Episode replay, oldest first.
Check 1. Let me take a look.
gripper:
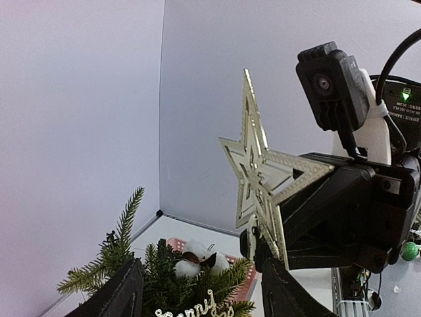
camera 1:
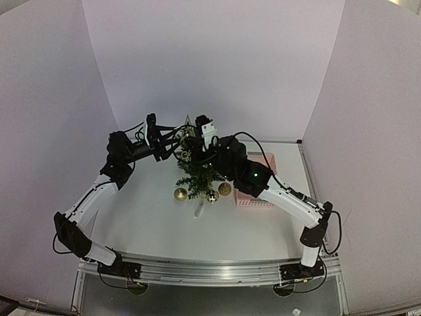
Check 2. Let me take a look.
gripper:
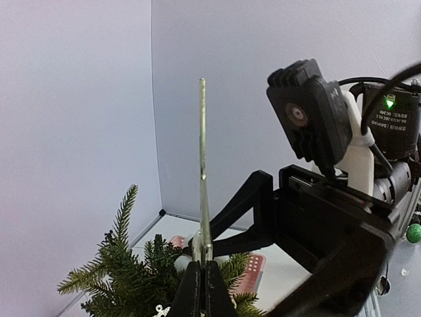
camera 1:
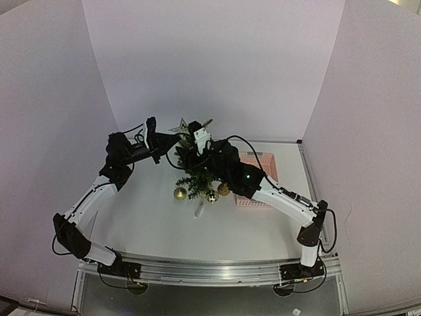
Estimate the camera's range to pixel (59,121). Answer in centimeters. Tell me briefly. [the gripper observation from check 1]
Depth: 44.4 centimeters.

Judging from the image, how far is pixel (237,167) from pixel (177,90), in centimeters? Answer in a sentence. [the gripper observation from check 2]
The distance is about 35.5 centimeters.

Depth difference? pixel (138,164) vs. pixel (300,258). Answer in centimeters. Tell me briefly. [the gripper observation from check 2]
Approximately 64.7 centimeters.

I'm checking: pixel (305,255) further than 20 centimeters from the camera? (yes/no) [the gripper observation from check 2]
no

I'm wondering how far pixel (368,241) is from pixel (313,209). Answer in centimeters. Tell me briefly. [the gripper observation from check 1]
About 5.6 centimeters.

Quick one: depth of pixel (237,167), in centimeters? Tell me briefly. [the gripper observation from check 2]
Close to 80.8 centimeters.

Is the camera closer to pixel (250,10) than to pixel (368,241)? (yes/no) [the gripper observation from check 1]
no

